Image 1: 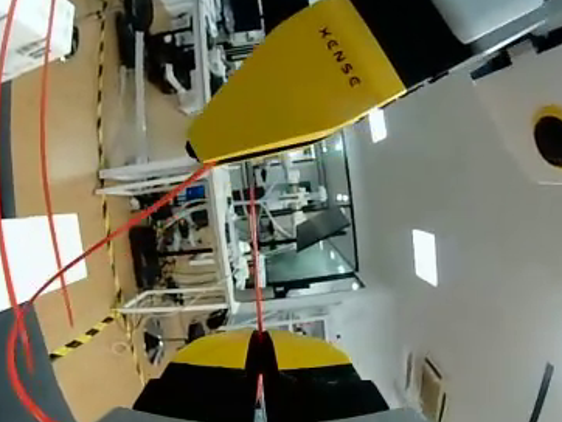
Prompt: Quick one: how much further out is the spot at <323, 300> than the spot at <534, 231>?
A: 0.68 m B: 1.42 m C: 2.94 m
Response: C

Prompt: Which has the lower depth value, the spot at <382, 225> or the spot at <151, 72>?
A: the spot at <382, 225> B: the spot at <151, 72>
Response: B

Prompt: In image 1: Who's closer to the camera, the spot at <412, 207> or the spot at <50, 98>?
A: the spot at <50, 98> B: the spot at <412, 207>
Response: A

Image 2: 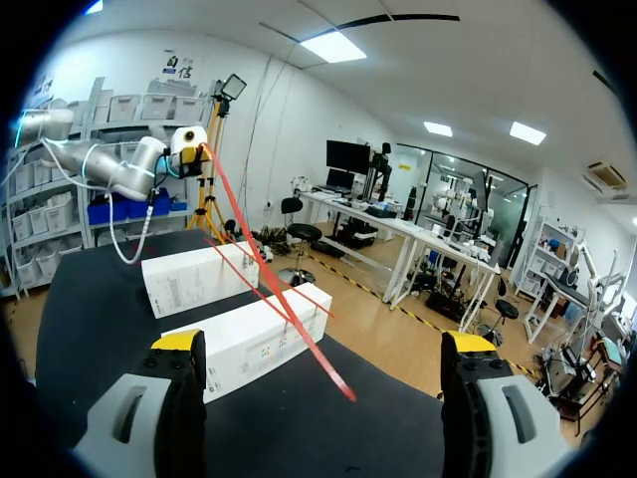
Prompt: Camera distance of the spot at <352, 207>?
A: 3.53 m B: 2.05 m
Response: B

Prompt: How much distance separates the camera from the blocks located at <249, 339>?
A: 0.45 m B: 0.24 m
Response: B

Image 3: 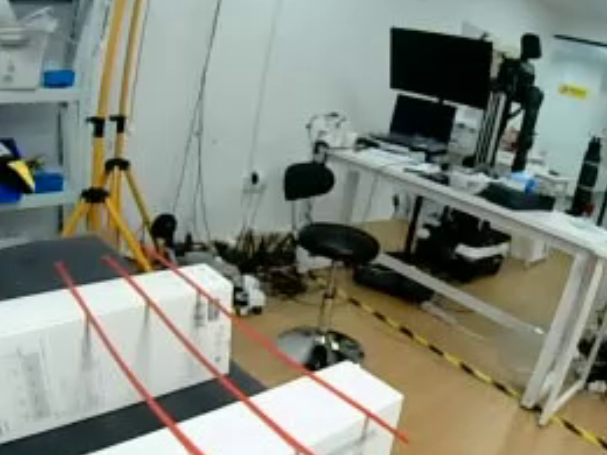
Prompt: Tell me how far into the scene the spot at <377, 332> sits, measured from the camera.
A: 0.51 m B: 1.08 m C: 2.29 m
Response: C

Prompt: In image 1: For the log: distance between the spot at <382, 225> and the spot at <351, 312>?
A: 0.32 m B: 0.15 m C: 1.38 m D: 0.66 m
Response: C

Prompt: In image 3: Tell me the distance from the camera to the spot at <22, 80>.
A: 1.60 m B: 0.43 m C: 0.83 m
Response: A

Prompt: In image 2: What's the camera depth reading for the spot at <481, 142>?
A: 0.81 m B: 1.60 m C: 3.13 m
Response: C

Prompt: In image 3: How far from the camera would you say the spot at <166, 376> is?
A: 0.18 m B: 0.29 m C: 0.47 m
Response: C

